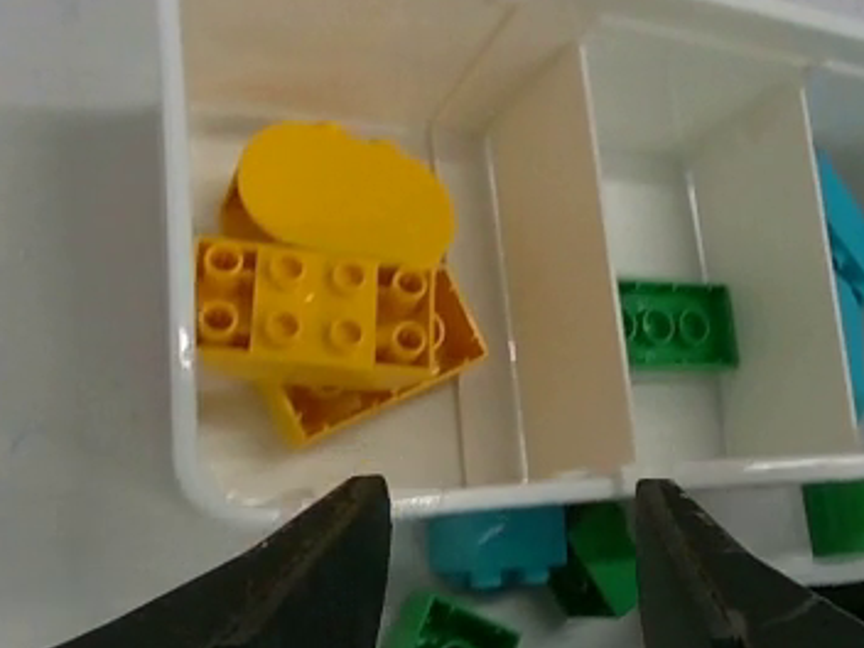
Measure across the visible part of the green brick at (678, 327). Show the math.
Physical size ~ 3.1 cm
Edges: (678, 283), (678, 369)
Apparent size = 369 - 283 = 86 px
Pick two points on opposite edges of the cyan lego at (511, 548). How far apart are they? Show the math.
Physical size ~ 4.0 cm
Edges: (428, 558), (564, 542)
Apparent size = sqrt((564 - 428)**2 + (558 - 542)**2) = 137 px
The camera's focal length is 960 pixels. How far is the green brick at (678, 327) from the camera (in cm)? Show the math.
Depth = focal length * physical size / apparent size = 960 * 3.1 / 86 = 34.6 cm
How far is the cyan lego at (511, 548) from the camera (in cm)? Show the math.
Depth = focal length * physical size / apparent size = 960 * 4.0 / 137 = 28.0 cm
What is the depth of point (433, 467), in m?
0.30
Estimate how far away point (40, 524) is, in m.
0.25
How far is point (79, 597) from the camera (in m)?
0.25
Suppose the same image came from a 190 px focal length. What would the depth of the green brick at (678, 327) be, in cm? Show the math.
Depth = focal length * physical size / apparent size = 190 * 3.1 / 86 = 6.8 cm
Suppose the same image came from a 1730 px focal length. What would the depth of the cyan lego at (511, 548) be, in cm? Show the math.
Depth = focal length * physical size / apparent size = 1730 * 4.0 / 137 = 50.5 cm
